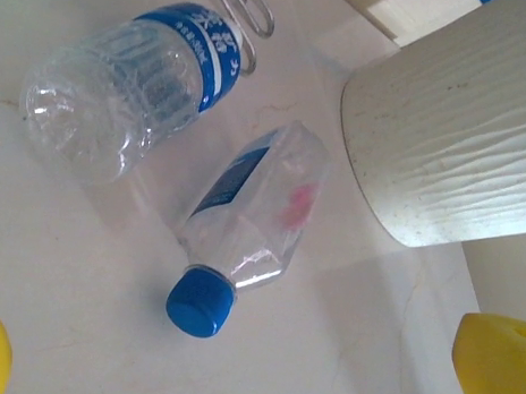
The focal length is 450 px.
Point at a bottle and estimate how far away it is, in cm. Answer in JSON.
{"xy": [240, 236], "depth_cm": 23.7}
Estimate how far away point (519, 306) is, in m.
0.661
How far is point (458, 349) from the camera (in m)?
0.093
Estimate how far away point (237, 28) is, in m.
0.383
